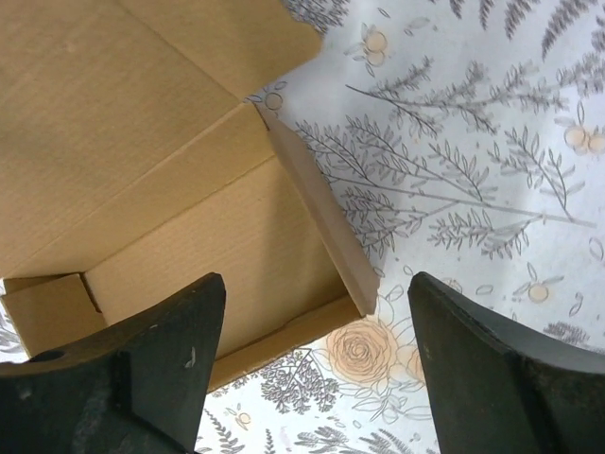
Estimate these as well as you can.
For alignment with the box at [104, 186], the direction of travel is left.
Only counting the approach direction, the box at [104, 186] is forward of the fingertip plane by 4 cm.
